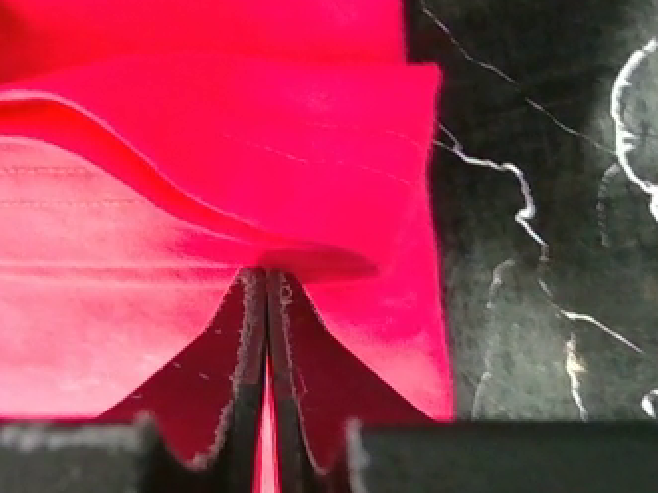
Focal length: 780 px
I want to know how far the spot at pixel (x=372, y=36) is from the camera. Tell me briefly.
=> I'd say 14.7 centimeters.
The spot at pixel (x=32, y=378) or the spot at pixel (x=10, y=118), which one's closer? Tell me briefly.
=> The spot at pixel (x=10, y=118) is nearer the lens.
What distance separates the spot at pixel (x=193, y=366) from the camera? Tell me briefly.
=> Looks like 9.7 centimeters.
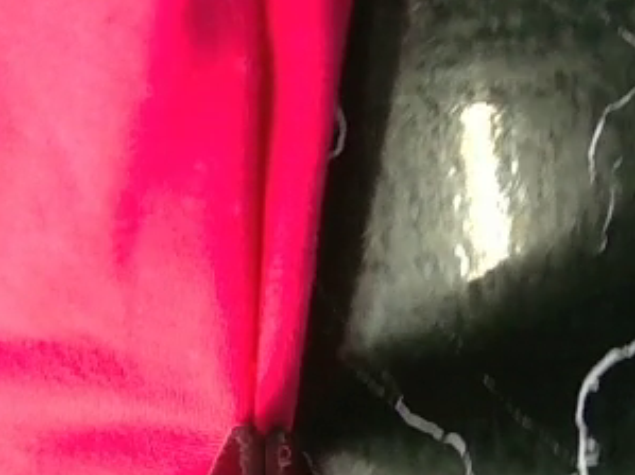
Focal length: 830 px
I want to know how far the spot at pixel (x=100, y=465) is from the camera. Tell me briefly.
=> I'd say 15.0 centimeters.
What distance separates the spot at pixel (x=436, y=81) from the camera? Tell me briefly.
=> Looks like 11.8 centimeters.
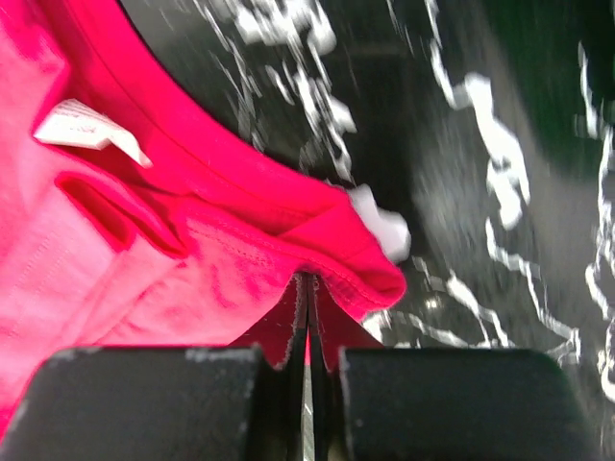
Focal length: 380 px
I want to know how far the spot at pixel (x=187, y=217) is from the camera. Tell me briefly.
=> I'd say 14.5 centimeters.
What distance separates the spot at pixel (x=504, y=118) from the camera? Tell me briefly.
=> Looks like 12.7 centimeters.
